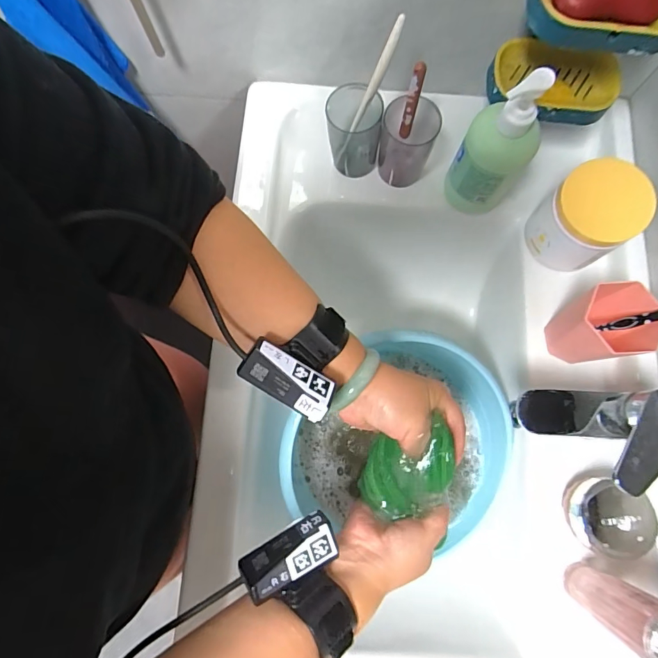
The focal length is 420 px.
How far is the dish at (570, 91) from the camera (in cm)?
44.6
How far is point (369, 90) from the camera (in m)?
0.458
